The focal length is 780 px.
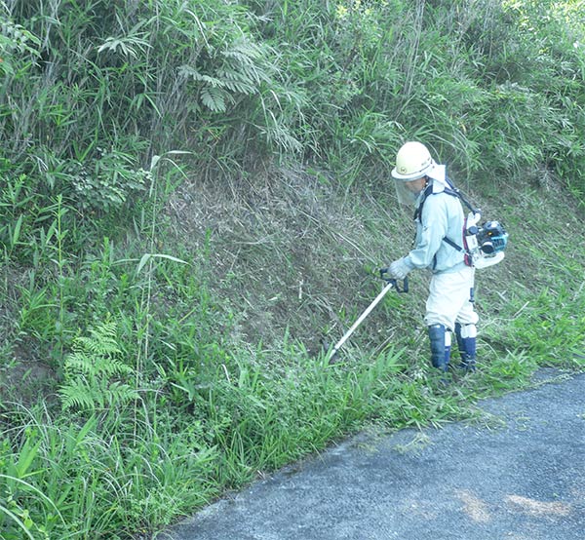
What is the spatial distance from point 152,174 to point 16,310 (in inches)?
58.4

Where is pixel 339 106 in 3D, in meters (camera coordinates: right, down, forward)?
(0.46, -1.58, 7.59)

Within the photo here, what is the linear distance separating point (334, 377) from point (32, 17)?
3.26m

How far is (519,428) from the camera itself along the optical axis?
5559 mm

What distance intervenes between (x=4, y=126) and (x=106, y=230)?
0.97 metres

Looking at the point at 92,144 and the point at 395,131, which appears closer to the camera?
the point at 92,144

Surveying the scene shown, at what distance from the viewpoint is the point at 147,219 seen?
5.85m

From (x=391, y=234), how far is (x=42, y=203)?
357cm

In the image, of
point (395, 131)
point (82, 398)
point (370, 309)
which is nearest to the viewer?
point (82, 398)

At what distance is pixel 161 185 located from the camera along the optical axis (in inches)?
237

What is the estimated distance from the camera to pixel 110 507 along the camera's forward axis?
405cm

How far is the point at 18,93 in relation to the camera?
5.21m

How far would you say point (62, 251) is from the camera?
17.3ft

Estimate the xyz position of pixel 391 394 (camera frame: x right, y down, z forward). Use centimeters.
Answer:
(73, 92, 578)

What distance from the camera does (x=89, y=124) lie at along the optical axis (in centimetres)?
560

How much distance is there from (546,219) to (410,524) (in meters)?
6.18

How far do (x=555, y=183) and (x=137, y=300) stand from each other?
6691 mm

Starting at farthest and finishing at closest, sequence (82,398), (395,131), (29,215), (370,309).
(395,131) → (370,309) → (29,215) → (82,398)

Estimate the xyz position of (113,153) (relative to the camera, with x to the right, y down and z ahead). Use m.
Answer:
(-1.27, -0.83, 5.55)

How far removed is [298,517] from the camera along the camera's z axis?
4.32 m

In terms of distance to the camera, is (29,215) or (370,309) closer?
(29,215)

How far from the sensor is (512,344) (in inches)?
276

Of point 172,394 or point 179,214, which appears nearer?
point 172,394
